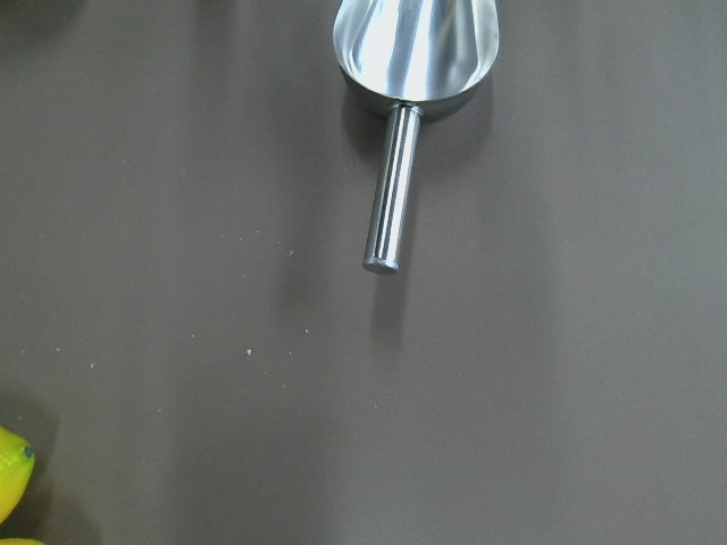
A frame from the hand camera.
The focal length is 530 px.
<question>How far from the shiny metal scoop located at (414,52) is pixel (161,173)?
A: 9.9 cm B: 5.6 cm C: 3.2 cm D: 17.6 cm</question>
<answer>D</answer>
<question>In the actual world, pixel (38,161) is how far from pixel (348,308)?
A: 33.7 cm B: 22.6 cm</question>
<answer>B</answer>
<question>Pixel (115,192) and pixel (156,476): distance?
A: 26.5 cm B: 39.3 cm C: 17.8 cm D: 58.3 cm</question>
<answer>C</answer>
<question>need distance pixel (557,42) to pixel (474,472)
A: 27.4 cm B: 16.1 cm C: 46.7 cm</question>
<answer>A</answer>
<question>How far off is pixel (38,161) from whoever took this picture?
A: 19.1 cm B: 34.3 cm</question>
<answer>B</answer>
